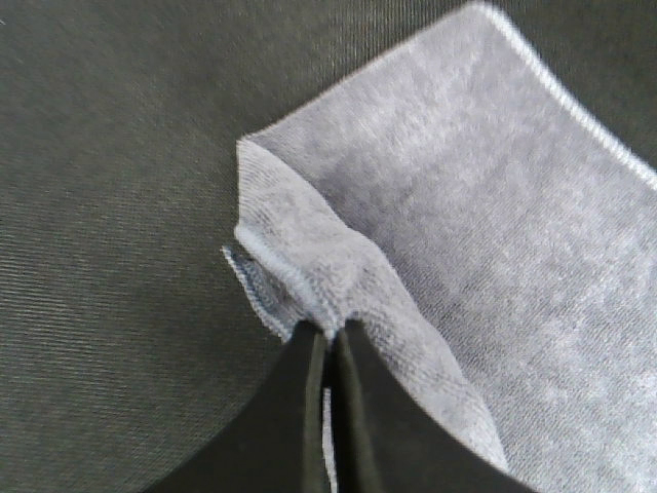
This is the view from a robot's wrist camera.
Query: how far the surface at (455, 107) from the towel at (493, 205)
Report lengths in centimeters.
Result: roughly 4.9 centimeters
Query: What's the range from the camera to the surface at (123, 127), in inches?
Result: roughly 9.2 inches
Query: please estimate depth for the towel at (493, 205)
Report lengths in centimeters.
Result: roughly 22.5 centimeters
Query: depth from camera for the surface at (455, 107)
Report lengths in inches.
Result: roughly 9.2 inches
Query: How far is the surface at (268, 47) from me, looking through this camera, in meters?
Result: roughly 0.242 meters
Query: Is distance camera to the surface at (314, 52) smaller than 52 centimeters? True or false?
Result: true
